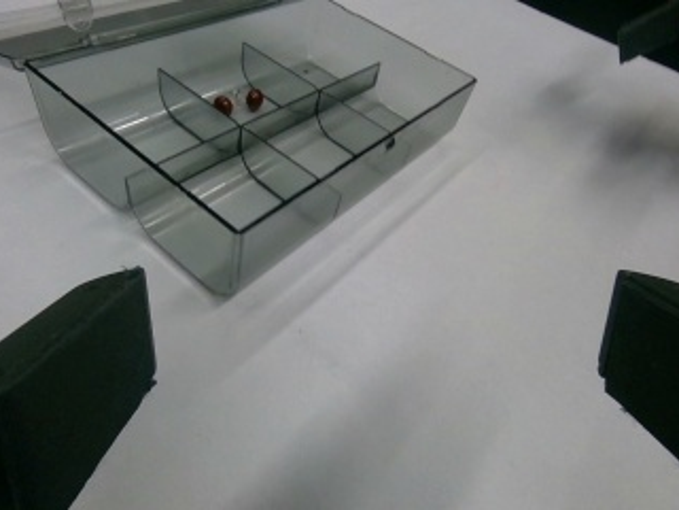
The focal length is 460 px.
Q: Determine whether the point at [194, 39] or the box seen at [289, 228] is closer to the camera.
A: The box seen at [289, 228].
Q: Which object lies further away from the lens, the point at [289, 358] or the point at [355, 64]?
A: The point at [355, 64].
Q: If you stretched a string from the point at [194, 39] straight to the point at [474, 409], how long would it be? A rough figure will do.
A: 22cm.
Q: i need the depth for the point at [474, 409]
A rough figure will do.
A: 18cm.
